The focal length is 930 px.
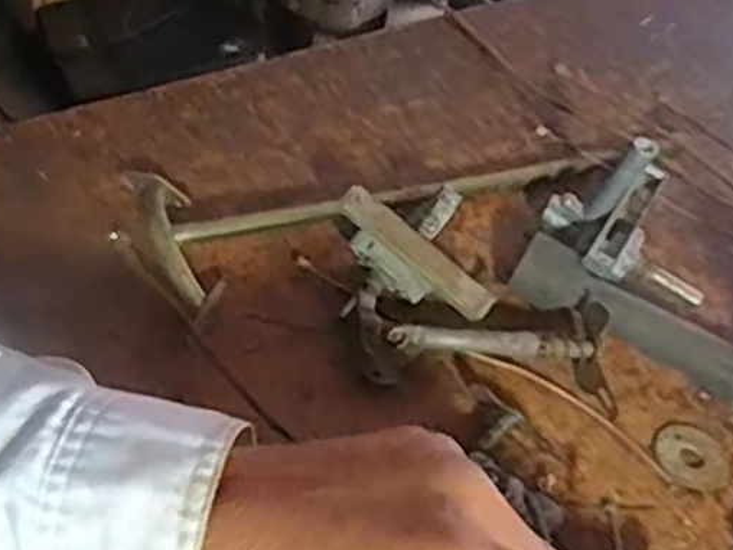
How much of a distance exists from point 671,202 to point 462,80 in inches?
4.87

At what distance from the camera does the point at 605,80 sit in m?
0.551

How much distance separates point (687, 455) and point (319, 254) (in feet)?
0.562

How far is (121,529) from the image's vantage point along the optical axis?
0.800 ft

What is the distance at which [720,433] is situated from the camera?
422 millimetres

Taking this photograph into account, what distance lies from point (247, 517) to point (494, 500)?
0.213ft

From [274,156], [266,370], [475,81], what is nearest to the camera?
[266,370]

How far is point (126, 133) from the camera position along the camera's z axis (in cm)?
45.6

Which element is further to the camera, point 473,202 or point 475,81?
point 475,81

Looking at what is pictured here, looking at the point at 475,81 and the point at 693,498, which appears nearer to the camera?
the point at 693,498

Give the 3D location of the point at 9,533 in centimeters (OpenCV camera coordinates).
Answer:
(-10.0, 7.2, 24.8)

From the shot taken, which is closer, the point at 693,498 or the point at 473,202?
the point at 693,498

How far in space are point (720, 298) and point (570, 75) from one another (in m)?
0.152

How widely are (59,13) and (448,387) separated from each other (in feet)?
4.289

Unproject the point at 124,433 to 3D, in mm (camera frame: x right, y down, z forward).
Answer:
(-71, 46, 262)

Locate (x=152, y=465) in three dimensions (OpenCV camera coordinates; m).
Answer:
(-0.060, 0.053, 0.252)

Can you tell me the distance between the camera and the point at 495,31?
0.556m

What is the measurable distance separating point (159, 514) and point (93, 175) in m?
0.230

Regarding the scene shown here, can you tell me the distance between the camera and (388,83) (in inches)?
20.18

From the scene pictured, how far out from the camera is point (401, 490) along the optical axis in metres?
0.249

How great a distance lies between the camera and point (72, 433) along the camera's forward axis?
0.848 ft

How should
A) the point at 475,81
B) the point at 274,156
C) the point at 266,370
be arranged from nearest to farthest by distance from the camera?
the point at 266,370 < the point at 274,156 < the point at 475,81

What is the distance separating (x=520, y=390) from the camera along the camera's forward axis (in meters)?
0.414
